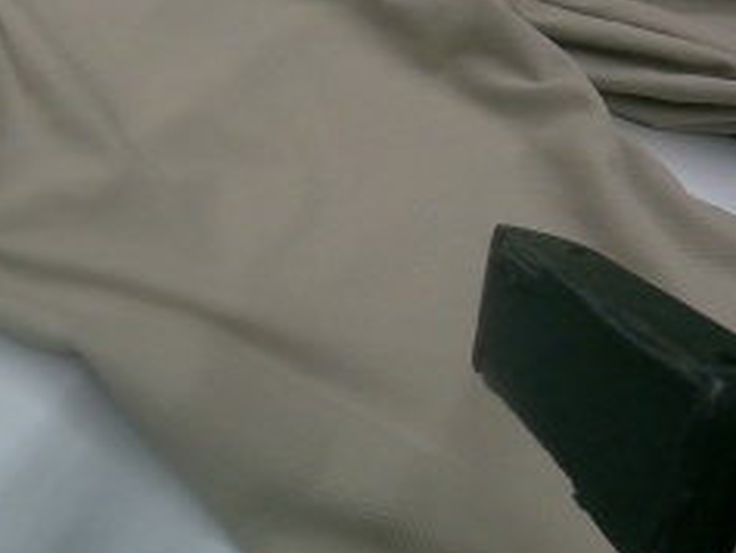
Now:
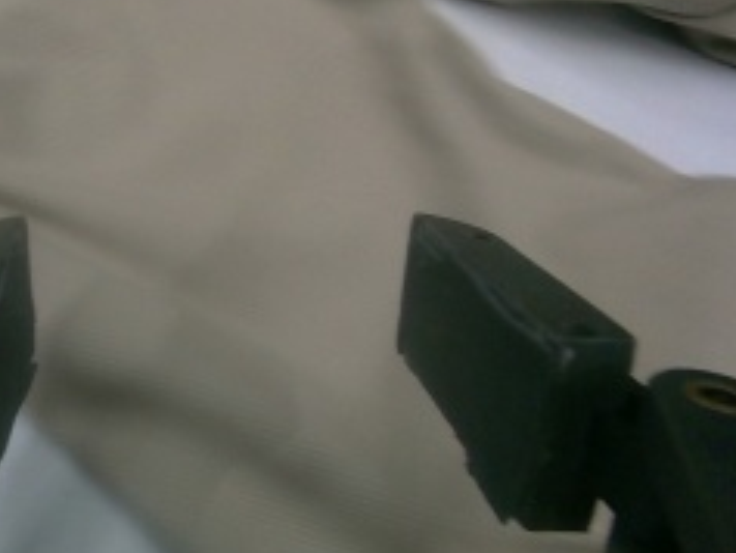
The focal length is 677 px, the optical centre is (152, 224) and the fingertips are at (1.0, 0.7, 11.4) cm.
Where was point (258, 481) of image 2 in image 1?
out of view
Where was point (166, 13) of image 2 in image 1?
[333, 121]
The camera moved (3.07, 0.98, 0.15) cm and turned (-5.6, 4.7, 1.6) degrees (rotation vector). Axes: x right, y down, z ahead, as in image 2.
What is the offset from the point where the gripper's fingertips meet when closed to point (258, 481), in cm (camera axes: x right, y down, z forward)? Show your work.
Match in image 1: out of view, so can't triangulate
Estimated depth ~ 12.9 cm
Right of the camera = (x - centre x) * depth / focal length = (258 - 152) * 12.9 / 677 = 2.0 cm
Down from the camera = (y - centre y) * depth / focal length = (481 - 224) * 12.9 / 677 = 4.9 cm
From the fingertips = (right, down, depth) - fingertips = (2.0, 4.9, 12.9) - (1.0, 0.7, 11.4) = (1.0, 4.2, 1.5) cm
Between the fingers? no
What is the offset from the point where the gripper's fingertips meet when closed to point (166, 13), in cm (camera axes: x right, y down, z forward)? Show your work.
Match in image 1: (333, 121)
Lens distortion: small
Without the rotation = (333, 121) rotated by (5.6, -4.7, -1.6) degrees = (274, 50)
Parallax in x = 274 - 166 = 108 px
Pixels from centre = 274 - 152 = 122 px
Depth = (focal length * move right - pixels from centre * move ahead) / parallax = (677 * 3.07 - 122 * 0.15) / 108 = (2078.39 - 18.3) / 108 = 2060.09 / 108 = 19.1 cm
Right of the camera = (x - centre x) * depth / focal length = (166 - 152) * 19.1 / 677 = 0.4 cm
Down from the camera = (y - centre y) * depth / focal length = (13 - 224) * 19.1 / 677 = -6.0 cm
From the fingertips = (right, down, depth) - fingertips = (0.4, -6.0, 19.1) - (1.0, 0.7, 11.4) = (-0.6, -6.7, 7.7) cm
Between the fingers? no
